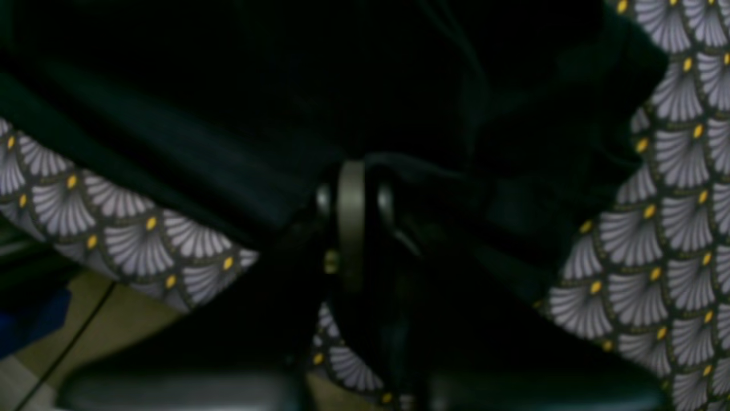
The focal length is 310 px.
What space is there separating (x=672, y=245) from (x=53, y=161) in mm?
271

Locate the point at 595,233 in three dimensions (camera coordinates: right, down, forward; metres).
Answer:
(0.099, 0.012, 0.134)

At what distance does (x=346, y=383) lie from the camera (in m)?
0.14

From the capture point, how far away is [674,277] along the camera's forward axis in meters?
0.14

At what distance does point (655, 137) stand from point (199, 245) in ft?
0.65

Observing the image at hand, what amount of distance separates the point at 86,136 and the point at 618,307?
0.797 ft

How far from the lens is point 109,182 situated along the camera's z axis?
13.4 centimetres

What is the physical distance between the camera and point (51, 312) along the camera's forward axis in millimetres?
281

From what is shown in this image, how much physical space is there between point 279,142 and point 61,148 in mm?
92

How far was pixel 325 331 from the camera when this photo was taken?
0.461 ft

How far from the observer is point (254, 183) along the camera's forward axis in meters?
0.13

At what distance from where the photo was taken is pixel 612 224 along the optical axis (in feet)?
0.44

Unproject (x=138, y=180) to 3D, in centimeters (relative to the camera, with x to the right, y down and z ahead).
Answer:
(-9.7, -1.1, 13.2)

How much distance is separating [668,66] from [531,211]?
7.8 centimetres

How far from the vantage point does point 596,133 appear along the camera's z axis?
0.12 meters

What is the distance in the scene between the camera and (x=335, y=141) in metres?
0.13

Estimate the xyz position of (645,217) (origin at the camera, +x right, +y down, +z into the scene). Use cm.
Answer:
(12.0, 0.5, 13.3)

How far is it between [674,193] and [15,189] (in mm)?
286
